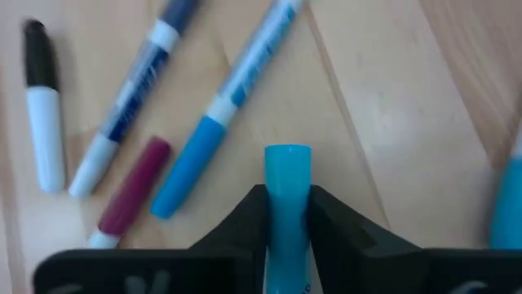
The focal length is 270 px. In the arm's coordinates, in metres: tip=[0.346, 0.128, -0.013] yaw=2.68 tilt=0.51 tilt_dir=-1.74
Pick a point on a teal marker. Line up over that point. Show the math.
Teal marker: at (287, 176)
Going straight down, the gripper lands at: (287, 193)
Gap right in the image ≈ 0.001 m
Gap up in the image ≈ 0.006 m
Image right, in the arm's axes = (cos(yaw), sin(yaw)) = (cos(2.68), sin(2.68)) = (-0.895, 0.445)
Image up, in the arm's axes = (-sin(yaw), cos(yaw)) = (-0.445, -0.895)
Move = gap right × image right + gap up × image up = 0.001 × (-0.895, 0.445) + 0.006 × (-0.445, -0.895) = (-0.004, -0.005) m
Target = tip + move = (0.346, 0.128) + (-0.004, -0.005) = (0.342, 0.123) m
Length of the move = √((-0.004)² + (-0.005)²) = 0.006 m
Lined up to begin with (within 0.02 m)? 0.006 < 0.02, so yes
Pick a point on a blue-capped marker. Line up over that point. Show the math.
Blue-capped marker: at (192, 176)
Going straight down, the gripper lands at: (287, 193)
Gap right in the image ≈ -0.038 m
Gap up in the image ≈ 0.007 m
Image right, in the arm's axes = (cos(yaw), sin(yaw)) = (cos(2.68), sin(2.68)) = (-0.895, 0.445)
Image up, in the arm's axes = (-sin(yaw), cos(yaw)) = (-0.445, -0.895)
Move = gap right × image right + gap up × image up = -0.038 × (-0.895, 0.445) + 0.007 × (-0.445, -0.895) = (0.031, -0.023) m
Target = tip + move = (0.346, 0.128) + (0.031, -0.023) = (0.377, 0.105) m
Length of the move = √(0.031² + (-0.023)²) = 0.039 m
Lined up to begin with (within 0.02 m)? 0.039 ≥ 0.02, so no
